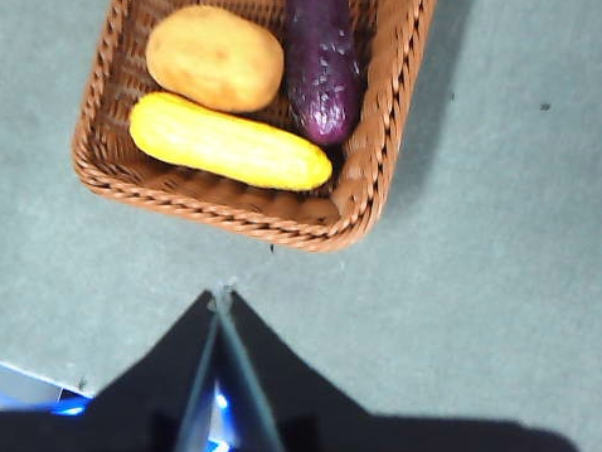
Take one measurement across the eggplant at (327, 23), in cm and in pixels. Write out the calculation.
Real size ≈ 4.1 cm
Endpoints: (283, 23), (352, 23)
Size in pixels = 352 - 283 = 69 px
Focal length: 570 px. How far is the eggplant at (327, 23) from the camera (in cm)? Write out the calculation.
Depth = focal length * real size / size in pixels = 570 * 4.1 / 69 = 33.9 cm
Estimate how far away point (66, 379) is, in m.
0.403
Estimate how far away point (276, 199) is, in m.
0.342
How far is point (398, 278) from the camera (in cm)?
35.3
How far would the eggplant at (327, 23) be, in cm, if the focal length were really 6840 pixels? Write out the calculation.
Depth = focal length * real size / size in pixels = 6840 * 4.1 / 69 = 406.4 cm
